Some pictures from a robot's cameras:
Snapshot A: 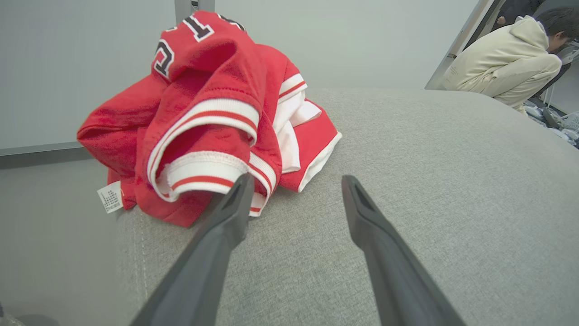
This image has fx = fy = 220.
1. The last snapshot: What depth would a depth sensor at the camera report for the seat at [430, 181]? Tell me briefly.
27.3 centimetres from the camera.
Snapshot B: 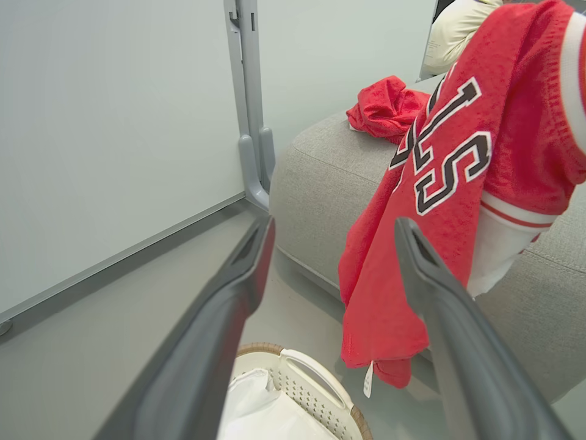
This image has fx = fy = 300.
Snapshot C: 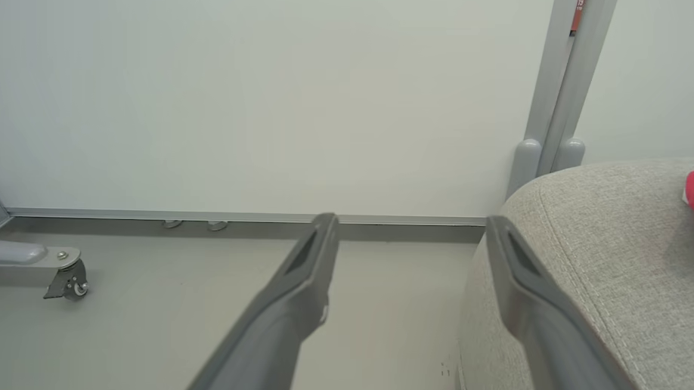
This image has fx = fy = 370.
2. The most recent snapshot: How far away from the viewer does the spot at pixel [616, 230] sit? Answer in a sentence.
It's roughly 22.0 centimetres from the lens.
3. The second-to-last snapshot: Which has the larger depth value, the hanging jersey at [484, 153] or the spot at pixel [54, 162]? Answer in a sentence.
That would be the spot at pixel [54, 162].
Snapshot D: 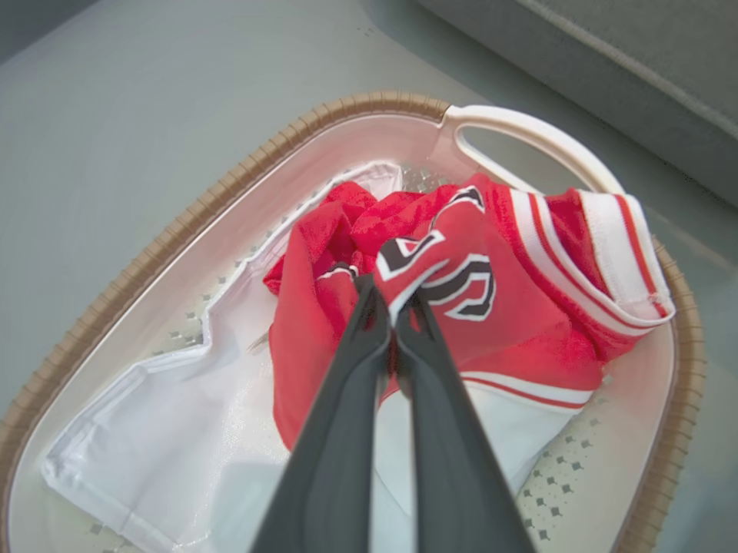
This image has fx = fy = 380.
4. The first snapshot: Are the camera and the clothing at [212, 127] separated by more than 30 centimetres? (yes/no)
no
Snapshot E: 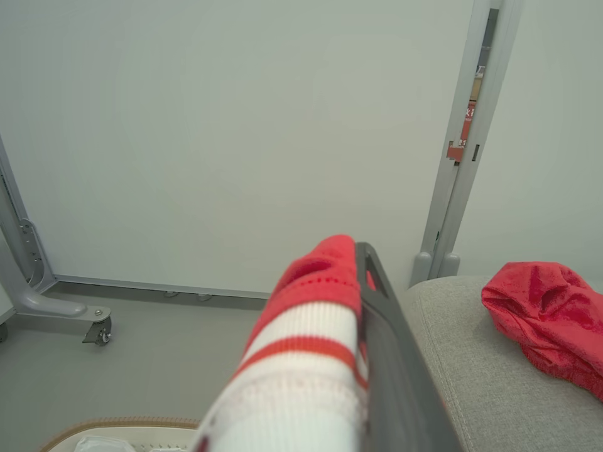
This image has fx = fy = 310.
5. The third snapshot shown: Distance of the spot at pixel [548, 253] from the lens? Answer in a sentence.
The spot at pixel [548, 253] sits about 24.2 centimetres away.
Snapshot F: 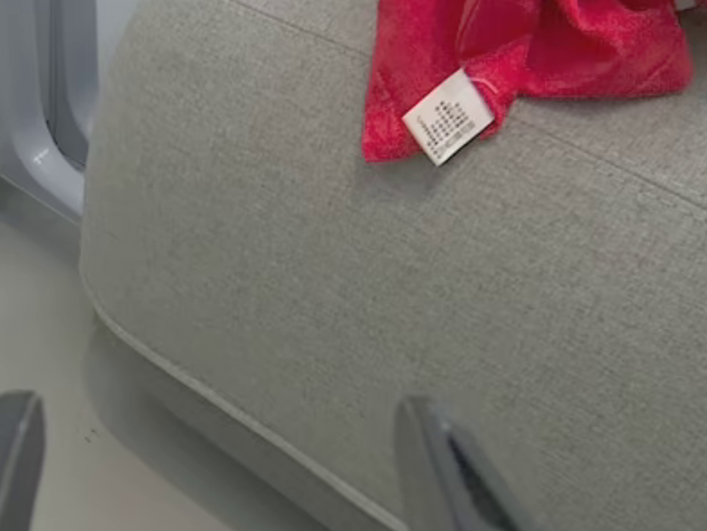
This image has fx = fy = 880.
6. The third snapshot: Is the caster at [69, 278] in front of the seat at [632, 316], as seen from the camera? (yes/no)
no
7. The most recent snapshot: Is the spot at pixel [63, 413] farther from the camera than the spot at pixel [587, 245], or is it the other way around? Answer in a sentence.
That would be the spot at pixel [63, 413].
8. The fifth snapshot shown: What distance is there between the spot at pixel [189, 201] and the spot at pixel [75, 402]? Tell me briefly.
Around 47.4 centimetres.
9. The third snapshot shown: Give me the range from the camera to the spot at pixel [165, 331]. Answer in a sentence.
It's about 60.6 centimetres away.
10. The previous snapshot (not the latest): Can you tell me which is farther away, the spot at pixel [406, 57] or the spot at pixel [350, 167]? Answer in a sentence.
The spot at pixel [350, 167] is the farther one.
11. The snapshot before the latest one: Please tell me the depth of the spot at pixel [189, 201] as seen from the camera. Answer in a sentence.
I'd estimate 74.4 centimetres.
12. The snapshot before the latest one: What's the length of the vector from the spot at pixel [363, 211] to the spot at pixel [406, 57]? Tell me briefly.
Just about 31.1 centimetres.
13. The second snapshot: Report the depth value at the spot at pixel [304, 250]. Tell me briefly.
56.3 centimetres or so.
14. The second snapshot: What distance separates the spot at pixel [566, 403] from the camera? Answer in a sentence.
I'd estimate 45.1 centimetres.
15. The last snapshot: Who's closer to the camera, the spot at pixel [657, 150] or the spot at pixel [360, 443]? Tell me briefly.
Going with the spot at pixel [657, 150].
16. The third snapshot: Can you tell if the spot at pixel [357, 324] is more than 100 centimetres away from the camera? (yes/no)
no
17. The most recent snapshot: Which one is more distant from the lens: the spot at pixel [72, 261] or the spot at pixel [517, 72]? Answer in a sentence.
That would be the spot at pixel [72, 261].
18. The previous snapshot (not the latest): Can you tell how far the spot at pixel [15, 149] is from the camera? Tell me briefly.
Looks like 75.2 centimetres.
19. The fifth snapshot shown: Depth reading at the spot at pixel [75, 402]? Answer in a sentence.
That's 63.3 centimetres.
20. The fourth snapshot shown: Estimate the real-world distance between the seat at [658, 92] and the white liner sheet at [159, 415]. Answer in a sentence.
The distance is about 40.7 centimetres.
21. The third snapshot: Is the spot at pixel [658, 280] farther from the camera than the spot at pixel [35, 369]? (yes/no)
no
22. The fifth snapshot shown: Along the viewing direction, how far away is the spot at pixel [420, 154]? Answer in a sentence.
The spot at pixel [420, 154] sits about 63.2 centimetres away.
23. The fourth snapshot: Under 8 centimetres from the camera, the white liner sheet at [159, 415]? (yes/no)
no
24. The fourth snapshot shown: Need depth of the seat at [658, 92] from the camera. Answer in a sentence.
I'd say 27.0 centimetres.
